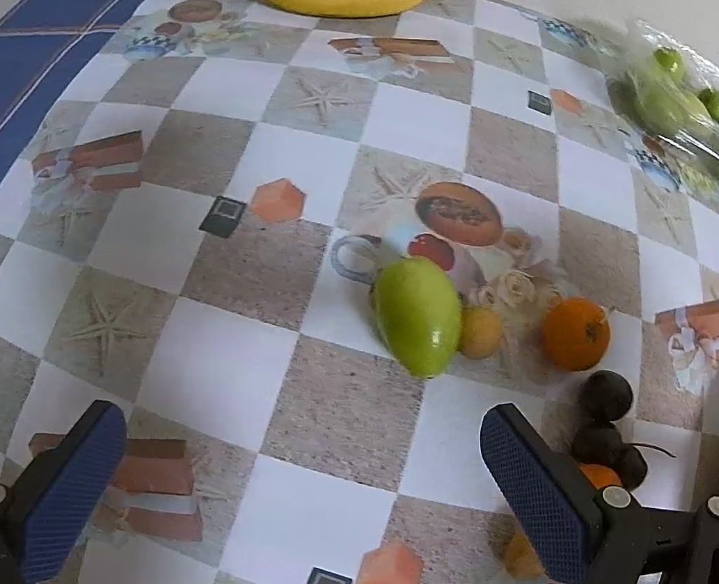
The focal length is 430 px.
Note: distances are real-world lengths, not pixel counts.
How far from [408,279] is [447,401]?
2.51 inches

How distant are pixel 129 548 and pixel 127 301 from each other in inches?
5.13

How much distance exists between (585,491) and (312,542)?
0.136m

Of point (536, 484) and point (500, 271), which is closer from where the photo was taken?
point (536, 484)

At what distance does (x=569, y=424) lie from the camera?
0.200m

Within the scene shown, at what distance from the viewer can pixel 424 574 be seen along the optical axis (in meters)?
0.167

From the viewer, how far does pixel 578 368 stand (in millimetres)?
194

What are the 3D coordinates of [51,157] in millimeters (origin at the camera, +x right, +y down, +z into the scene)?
(-215, -96, 235)

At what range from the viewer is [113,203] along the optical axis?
0.224 meters

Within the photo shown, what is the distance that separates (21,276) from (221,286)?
134mm

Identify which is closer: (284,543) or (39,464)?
(39,464)

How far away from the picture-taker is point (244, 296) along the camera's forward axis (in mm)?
211

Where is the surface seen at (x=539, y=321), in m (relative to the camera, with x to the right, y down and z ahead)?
(0.099, 0.017, 0.220)

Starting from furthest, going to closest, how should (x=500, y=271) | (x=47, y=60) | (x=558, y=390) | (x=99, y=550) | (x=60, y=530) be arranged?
(x=47, y=60) → (x=500, y=271) → (x=558, y=390) → (x=99, y=550) → (x=60, y=530)

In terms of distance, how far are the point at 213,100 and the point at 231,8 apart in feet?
0.433

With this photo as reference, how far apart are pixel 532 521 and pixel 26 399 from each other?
0.238 m

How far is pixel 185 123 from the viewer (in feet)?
0.820

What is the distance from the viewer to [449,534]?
17.6 centimetres

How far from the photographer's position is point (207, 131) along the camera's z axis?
0.248 meters

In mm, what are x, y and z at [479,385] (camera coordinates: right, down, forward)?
(61, 46, 205)

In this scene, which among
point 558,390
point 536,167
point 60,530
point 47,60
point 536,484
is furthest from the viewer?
point 47,60

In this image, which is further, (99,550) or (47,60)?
(47,60)

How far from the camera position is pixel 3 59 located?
11.15 inches
